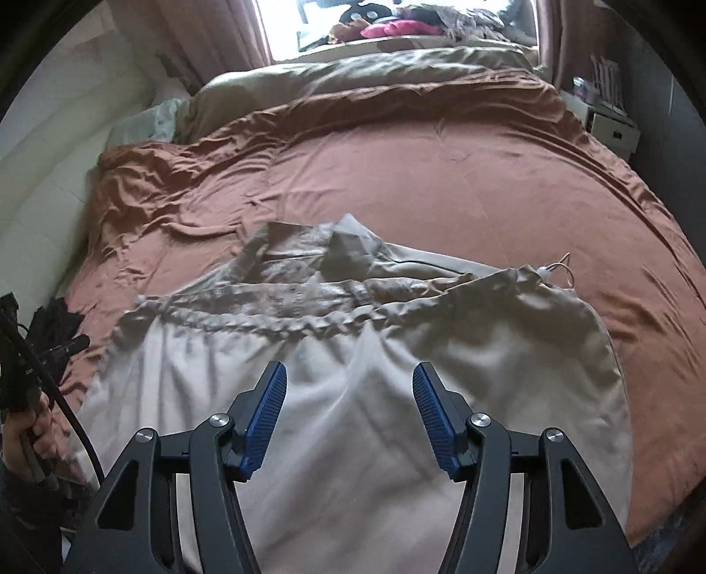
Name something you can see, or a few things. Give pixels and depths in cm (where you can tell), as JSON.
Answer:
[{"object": "pillow", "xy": [163, 118], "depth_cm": 72.4}, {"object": "brown bedspread", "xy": [441, 186], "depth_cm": 42.0}, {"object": "white toggle", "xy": [545, 272]}, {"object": "large beige garment", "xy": [353, 353], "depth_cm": 26.9}]

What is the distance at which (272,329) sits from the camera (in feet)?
1.018

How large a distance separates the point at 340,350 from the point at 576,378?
9.56 inches

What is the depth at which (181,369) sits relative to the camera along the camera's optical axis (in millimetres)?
293

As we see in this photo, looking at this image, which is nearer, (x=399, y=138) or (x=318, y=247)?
(x=318, y=247)

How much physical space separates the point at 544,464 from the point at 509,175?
0.496 metres

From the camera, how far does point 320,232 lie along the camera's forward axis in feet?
1.295

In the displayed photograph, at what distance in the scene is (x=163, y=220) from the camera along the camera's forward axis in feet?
1.958

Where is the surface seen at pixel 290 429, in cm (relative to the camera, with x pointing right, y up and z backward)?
(-5.5, -11.5, -22.7)

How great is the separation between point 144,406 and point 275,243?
295mm

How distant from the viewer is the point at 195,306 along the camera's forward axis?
36.3 centimetres

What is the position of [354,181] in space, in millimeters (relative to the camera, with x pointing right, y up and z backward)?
(4, 218, -474)

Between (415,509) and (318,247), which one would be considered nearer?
(415,509)

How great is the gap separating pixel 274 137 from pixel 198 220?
12.13 inches

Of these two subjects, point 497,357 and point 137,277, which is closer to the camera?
point 497,357

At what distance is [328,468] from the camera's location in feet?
0.651

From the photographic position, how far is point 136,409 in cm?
24.8

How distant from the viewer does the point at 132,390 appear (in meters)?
0.267
